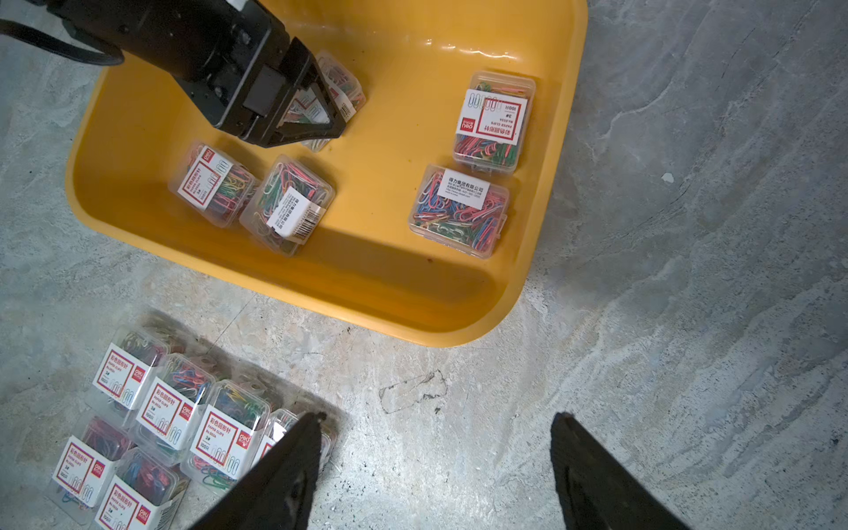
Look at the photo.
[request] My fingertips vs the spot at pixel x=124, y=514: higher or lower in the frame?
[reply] Higher.
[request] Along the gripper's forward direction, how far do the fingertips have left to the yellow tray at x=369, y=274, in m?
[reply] 0.160 metres.
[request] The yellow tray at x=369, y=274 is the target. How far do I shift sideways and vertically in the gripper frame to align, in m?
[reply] 0.054 metres to the left, 0.035 metres down.
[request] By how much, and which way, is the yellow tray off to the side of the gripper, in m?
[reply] 0.054 metres to the left.
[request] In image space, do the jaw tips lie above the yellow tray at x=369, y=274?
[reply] No.
